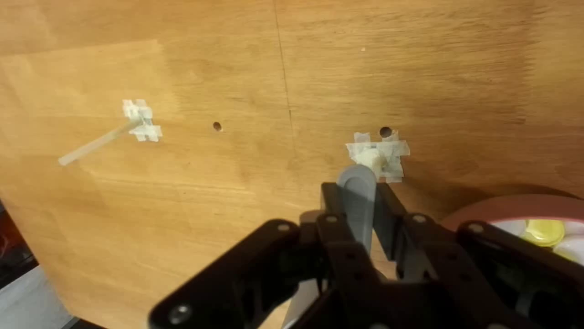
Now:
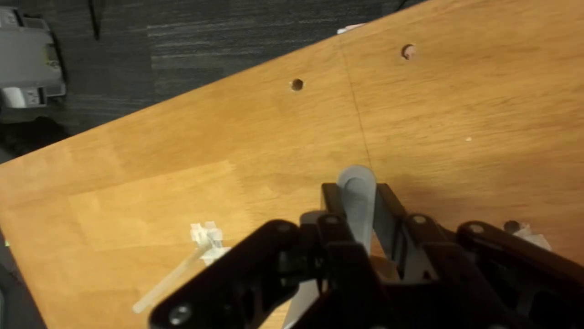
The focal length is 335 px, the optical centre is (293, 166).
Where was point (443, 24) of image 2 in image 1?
out of view
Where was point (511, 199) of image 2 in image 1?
[388, 108]
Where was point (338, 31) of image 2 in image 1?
out of view
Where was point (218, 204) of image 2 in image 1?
[147, 83]
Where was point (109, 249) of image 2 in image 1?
[46, 116]
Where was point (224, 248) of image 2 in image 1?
[155, 126]
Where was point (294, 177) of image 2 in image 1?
[216, 65]
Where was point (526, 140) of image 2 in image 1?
[407, 56]
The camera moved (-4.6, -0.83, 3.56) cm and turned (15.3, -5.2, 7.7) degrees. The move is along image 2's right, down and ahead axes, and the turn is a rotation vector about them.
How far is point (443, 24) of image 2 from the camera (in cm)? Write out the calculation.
Same point in image 1: out of view, so can't triangulate
Depth ≈ 19.9 cm
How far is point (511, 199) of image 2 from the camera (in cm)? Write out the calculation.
Same point in image 1: (388, 108)
Lens distortion: small
With the camera's turn undone = (388, 108) rotated by (-15.3, 5.2, -7.7) degrees = (417, 183)
Parallax in x = 417 - 511 = -94 px
Pixels from centre = 417 - 293 = 124 px
Depth = (focal length · move right - pixels from centre · move ahead) / parallax = (335 · (-4.6) - 124 · 3.56) / (-94) = (-1541 - 441.44) / (-94) = -1982.44 / (-94) = 21.1 cm
